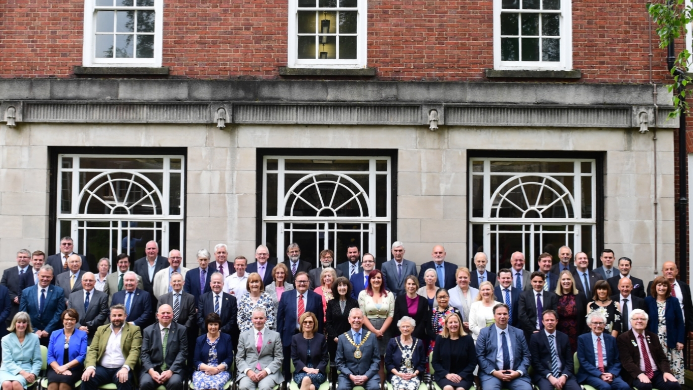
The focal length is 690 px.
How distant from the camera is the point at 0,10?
431 inches

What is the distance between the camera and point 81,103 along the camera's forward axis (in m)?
10.6

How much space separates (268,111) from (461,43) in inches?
129

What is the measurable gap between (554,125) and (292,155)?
162 inches

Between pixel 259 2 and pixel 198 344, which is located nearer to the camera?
pixel 198 344

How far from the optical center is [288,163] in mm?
11114

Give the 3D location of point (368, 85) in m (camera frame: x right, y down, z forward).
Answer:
(0.34, -1.72, 10.84)

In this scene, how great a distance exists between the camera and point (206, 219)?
1070 cm

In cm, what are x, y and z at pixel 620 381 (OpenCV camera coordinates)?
(317, 216, 812)

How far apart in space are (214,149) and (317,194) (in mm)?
1789

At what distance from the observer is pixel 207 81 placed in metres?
10.8

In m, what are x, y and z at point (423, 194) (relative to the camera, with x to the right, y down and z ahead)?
(1.19, -0.01, 10.84)

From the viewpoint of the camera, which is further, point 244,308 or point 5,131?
point 5,131

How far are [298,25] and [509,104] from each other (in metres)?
3.59

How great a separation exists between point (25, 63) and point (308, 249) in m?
5.41

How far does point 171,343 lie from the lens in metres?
8.22

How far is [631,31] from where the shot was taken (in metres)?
11.2

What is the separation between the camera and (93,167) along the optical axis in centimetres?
1103

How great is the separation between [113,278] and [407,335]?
14.0 ft

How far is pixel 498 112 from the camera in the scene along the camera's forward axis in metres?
10.9
